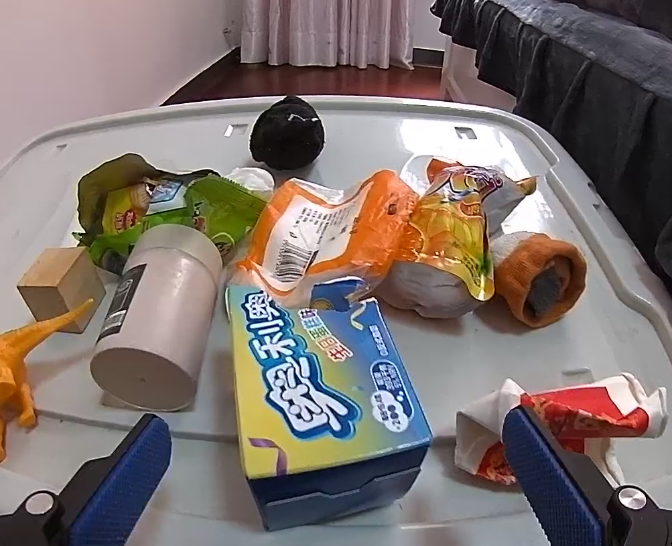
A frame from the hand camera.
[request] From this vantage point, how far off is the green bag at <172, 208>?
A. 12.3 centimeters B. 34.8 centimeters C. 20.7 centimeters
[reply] C.
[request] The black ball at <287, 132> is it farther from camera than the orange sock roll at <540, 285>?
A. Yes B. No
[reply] A.
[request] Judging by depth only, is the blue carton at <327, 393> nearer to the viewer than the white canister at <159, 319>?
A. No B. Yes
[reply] B.
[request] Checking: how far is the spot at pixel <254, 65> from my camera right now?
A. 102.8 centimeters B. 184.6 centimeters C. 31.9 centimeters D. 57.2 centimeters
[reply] B.
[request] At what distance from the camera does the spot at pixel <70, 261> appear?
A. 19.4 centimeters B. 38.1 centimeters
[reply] A.
